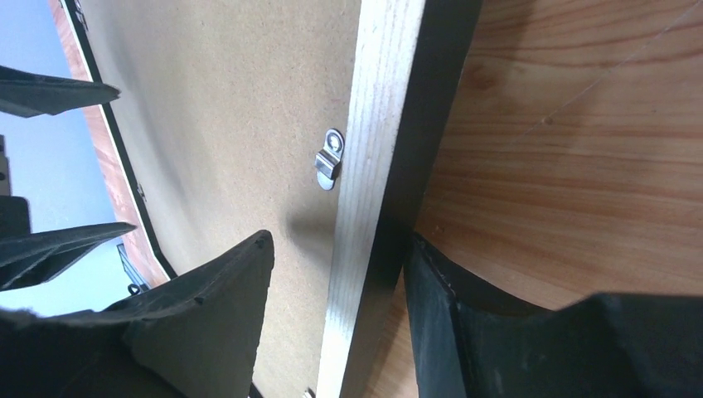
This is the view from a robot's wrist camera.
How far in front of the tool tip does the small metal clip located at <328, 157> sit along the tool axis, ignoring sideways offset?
That'd be 2.3 cm.
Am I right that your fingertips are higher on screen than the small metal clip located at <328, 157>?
No.
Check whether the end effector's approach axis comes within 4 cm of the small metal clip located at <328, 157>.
Yes
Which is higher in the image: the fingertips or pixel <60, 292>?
In the image, the fingertips appear higher than pixel <60, 292>.
